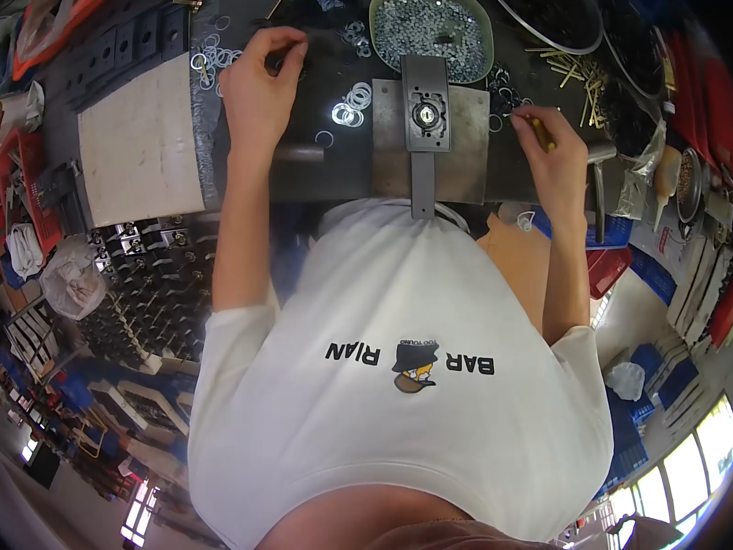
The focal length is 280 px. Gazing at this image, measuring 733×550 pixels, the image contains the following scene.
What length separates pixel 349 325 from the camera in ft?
0.910

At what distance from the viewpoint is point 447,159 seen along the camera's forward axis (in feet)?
1.062

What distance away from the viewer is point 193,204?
363 millimetres

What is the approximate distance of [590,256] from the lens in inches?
40.84

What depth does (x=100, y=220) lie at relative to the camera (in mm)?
378

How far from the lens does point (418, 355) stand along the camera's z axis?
248 millimetres

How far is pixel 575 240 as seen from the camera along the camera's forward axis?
26.6 centimetres

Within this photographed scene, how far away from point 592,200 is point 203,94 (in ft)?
2.007

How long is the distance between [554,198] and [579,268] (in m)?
0.112

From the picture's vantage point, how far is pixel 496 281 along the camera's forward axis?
342 mm

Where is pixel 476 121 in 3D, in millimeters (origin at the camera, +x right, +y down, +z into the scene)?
(139, -185, 291)

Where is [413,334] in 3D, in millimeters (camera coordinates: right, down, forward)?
(46, 57, 269)

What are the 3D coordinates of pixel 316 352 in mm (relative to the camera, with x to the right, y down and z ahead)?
(-46, 73, 257)

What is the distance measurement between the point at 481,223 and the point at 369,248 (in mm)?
333

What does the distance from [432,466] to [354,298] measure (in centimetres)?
19.1

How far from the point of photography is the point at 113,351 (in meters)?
1.026
